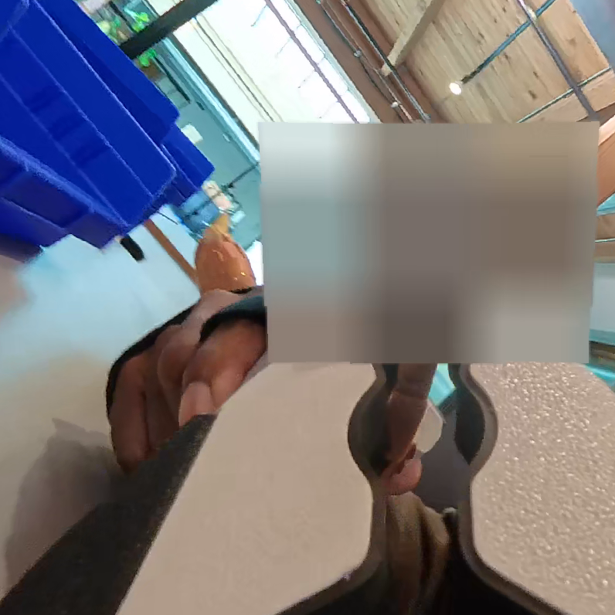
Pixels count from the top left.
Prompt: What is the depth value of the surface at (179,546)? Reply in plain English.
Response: The distance between the lens and the surface at (179,546) is 7.6 centimeters.

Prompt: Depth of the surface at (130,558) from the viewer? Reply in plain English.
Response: The range from the camera to the surface at (130,558) is 7.5 centimeters.

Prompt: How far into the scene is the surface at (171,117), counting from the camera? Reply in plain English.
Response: The surface at (171,117) has a depth from the camera of 100.7 centimeters.

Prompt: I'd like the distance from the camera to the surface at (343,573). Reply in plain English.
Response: The range from the camera to the surface at (343,573) is 6.9 centimeters.

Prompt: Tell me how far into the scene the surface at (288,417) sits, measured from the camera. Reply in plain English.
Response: The surface at (288,417) is at a depth of 9.5 centimeters.

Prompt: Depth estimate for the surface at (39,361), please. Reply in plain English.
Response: The z-distance from the camera to the surface at (39,361) is 31.3 centimeters.

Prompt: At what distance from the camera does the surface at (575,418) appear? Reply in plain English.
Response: In camera coordinates, the surface at (575,418) has a depth of 8.6 centimeters.

